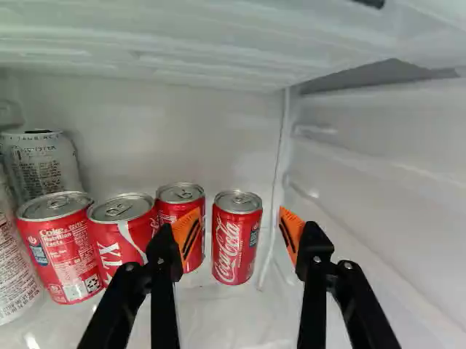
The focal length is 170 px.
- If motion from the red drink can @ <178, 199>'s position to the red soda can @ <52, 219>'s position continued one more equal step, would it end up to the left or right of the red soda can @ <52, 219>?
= left
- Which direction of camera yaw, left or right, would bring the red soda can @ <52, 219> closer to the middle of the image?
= left
